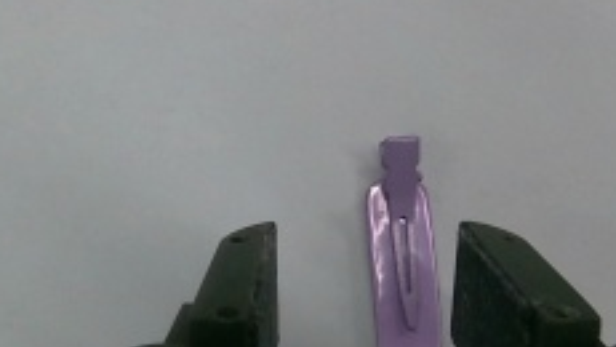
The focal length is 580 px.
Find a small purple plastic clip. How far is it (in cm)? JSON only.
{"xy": [404, 257], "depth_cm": 13.6}
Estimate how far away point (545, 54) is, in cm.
14.5
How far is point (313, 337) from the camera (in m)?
0.137
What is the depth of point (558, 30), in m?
0.145
